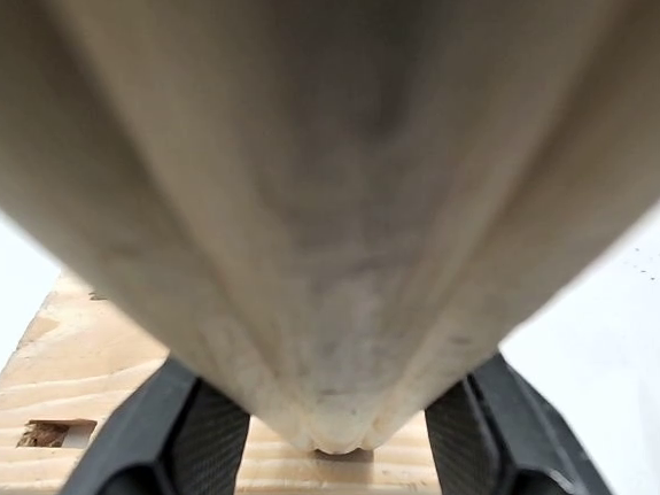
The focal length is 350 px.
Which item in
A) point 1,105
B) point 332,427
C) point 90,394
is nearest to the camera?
point 1,105

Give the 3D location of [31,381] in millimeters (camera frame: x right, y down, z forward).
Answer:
(-133, 60, 151)

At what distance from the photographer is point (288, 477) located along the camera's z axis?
109mm

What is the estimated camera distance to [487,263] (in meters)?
0.044

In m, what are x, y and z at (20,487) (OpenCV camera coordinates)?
(-0.116, 0.089, 0.121)

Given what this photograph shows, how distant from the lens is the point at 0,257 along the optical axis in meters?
0.253

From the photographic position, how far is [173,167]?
0.117 ft

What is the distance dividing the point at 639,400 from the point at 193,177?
0.234 m

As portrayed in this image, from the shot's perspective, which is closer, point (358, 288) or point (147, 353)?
point (358, 288)

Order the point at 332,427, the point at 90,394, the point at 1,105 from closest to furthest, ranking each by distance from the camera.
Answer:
the point at 1,105, the point at 332,427, the point at 90,394

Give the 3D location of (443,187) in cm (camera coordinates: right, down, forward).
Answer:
(1.1, -0.6, 3.6)

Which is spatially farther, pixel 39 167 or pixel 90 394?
pixel 90 394

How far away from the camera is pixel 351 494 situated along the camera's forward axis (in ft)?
0.352

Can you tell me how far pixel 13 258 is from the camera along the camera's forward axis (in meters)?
0.252

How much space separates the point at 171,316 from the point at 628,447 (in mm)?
213

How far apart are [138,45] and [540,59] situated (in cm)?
3.5

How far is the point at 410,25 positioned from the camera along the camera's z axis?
0.029 m

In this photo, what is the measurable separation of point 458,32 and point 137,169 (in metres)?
0.032

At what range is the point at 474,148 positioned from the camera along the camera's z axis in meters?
0.034

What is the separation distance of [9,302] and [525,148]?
0.994ft

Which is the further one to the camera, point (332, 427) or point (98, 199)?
point (332, 427)

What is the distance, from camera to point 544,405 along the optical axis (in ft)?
0.196

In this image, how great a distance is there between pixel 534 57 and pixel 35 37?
4.3cm
